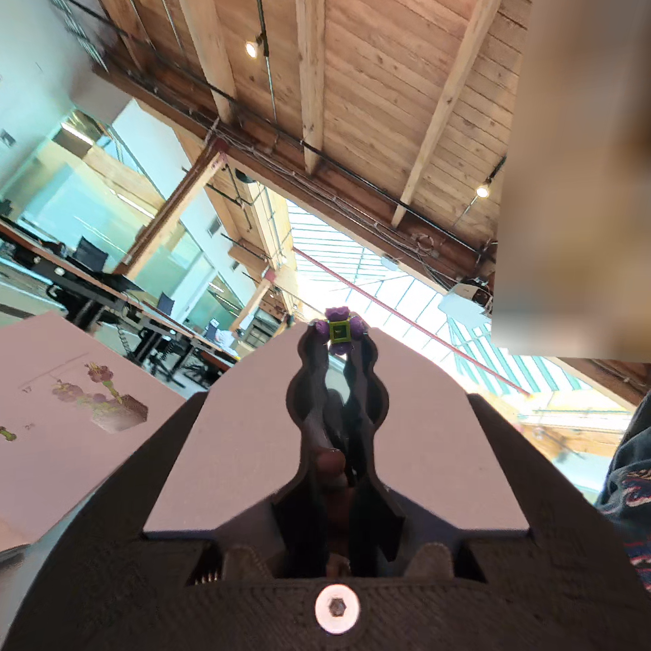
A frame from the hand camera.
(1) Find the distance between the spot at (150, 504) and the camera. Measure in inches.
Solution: 2.6 inches
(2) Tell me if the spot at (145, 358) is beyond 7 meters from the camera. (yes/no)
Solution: no
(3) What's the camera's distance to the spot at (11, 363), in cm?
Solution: 21.7 centimeters
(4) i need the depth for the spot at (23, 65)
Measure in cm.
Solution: 446.9 centimeters
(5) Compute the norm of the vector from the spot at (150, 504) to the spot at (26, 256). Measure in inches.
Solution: 105.3 inches
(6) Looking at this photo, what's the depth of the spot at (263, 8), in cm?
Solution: 348.5 centimeters
